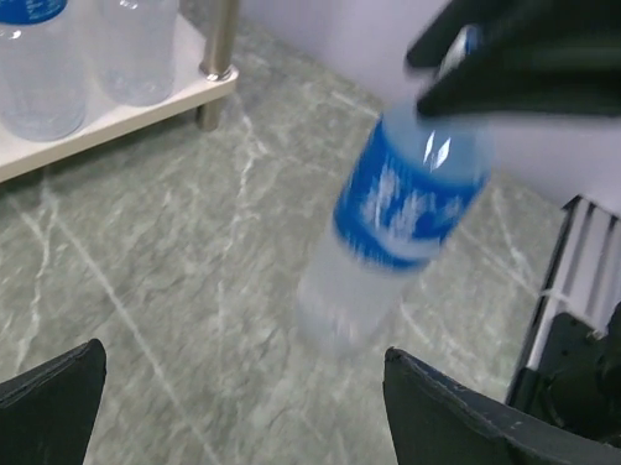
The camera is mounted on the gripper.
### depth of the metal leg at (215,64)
43.7 centimetres

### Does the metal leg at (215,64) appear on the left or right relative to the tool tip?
left

